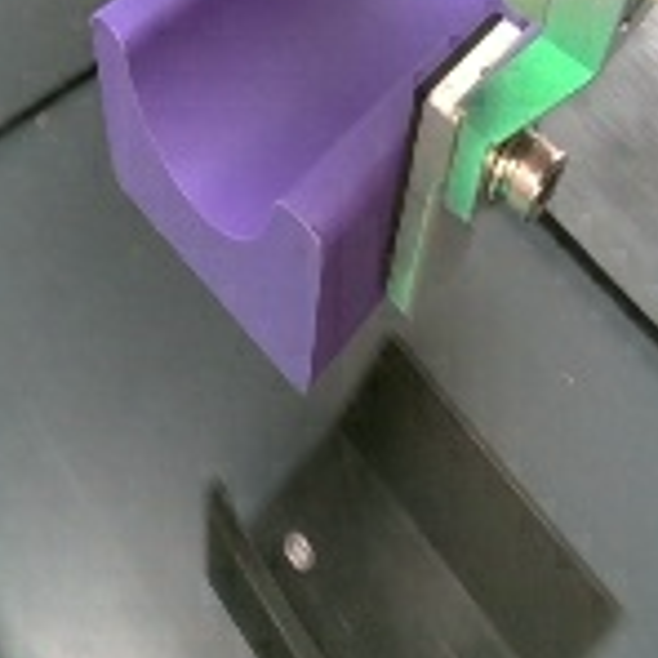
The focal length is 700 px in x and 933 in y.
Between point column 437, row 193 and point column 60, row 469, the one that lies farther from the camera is point column 60, row 469.
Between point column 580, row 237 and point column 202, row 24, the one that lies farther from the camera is point column 580, row 237.
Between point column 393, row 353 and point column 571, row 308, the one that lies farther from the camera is point column 571, row 308.
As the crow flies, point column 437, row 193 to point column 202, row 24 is 6.0 cm.
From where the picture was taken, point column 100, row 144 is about 36.3 cm away.
